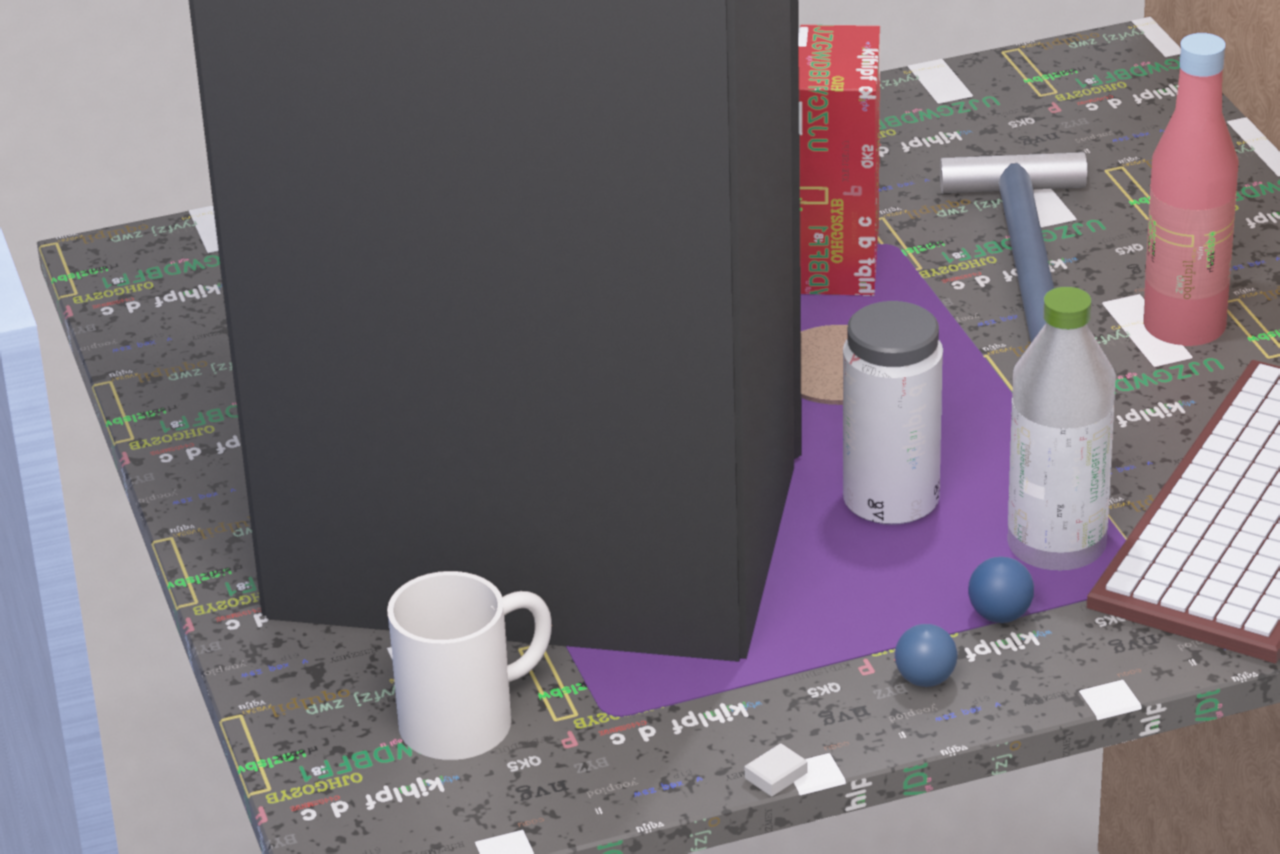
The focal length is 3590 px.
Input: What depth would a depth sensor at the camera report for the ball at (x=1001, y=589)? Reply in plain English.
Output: The camera is 2.30 meters from the ball at (x=1001, y=589).
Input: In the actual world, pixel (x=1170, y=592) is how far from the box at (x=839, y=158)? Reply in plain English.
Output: Roughly 0.44 meters.
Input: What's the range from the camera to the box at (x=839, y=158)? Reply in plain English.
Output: Its depth is about 2.58 meters.
